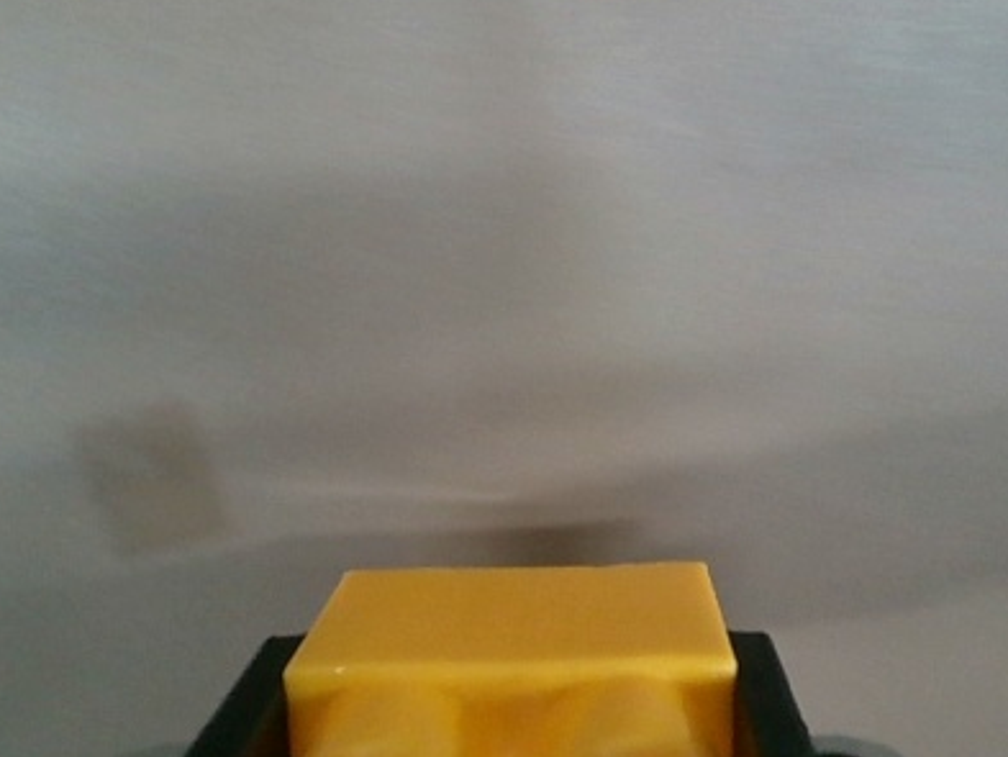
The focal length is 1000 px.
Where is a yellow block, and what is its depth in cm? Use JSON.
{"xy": [498, 719], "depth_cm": 13.3}
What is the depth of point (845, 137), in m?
0.192
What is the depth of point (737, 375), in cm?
19.9
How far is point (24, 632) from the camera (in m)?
0.196
